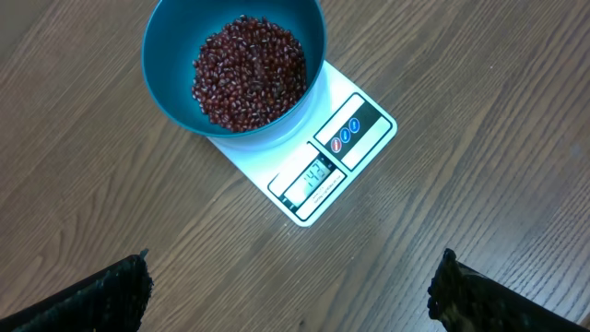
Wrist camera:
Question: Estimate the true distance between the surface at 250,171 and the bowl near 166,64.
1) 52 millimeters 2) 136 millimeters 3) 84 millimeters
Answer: 2) 136 millimeters

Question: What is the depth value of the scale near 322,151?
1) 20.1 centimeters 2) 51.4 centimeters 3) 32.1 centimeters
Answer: 3) 32.1 centimeters

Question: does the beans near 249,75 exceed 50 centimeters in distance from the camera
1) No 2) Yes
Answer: 1) No

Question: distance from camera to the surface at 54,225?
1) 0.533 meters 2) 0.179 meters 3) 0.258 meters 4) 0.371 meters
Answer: 4) 0.371 meters

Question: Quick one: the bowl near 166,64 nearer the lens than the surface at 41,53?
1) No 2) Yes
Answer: 2) Yes

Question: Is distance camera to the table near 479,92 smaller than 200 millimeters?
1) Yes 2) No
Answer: 2) No

